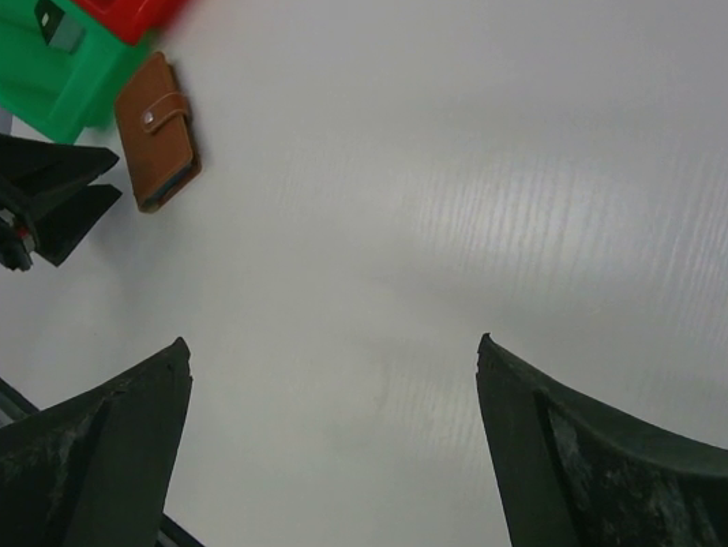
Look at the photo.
- camera depth of the spot at x=633, y=180: 23.9 centimetres
- camera range to the spot at x=682, y=281: 22.6 centimetres
- the spot at x=319, y=427 depth estimate: 33.4 centimetres
- the spot at x=52, y=227 camera range: 42.3 centimetres
- the spot at x=319, y=427–the spot at x=633, y=180 distance: 22.3 centimetres
